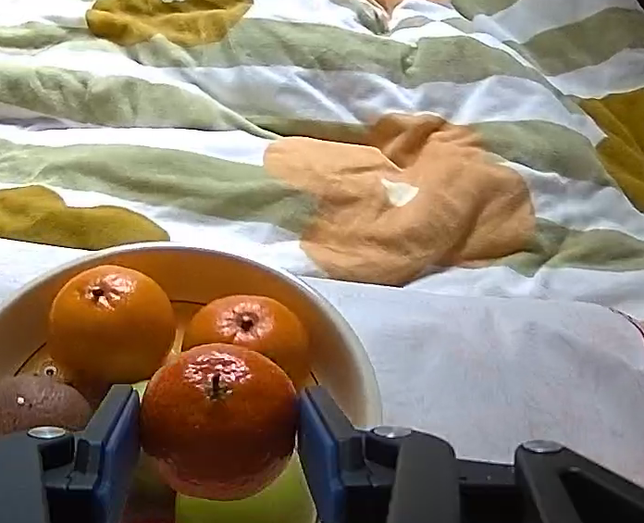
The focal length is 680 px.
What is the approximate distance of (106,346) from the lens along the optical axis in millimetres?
296

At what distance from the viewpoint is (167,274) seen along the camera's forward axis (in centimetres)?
35.4

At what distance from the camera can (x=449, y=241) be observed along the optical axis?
670 millimetres

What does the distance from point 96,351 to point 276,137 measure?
0.500 meters

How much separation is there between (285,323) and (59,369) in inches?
4.27

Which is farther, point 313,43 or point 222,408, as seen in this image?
point 313,43

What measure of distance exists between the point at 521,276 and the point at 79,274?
453 mm

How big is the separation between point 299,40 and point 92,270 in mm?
575

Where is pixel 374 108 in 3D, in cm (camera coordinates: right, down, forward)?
(6.3, -17.5, 78.4)

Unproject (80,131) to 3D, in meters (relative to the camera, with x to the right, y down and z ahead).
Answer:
(-0.282, -0.154, 0.770)

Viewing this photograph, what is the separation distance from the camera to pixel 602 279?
62.7 centimetres

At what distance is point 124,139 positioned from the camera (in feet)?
2.437

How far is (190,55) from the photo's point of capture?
0.840 metres

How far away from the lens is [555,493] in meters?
0.082

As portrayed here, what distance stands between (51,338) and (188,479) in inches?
7.84

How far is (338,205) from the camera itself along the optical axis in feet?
2.225

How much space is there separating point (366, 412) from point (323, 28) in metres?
0.642

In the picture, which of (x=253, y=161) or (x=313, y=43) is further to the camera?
(x=313, y=43)

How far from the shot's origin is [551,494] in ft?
0.267

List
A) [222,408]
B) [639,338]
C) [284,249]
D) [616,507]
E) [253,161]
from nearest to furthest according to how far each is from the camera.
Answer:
[616,507] → [222,408] → [639,338] → [284,249] → [253,161]

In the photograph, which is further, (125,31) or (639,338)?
(125,31)

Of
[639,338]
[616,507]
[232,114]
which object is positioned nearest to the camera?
[616,507]

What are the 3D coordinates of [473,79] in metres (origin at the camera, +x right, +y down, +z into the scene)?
(0.187, -0.217, 0.805)
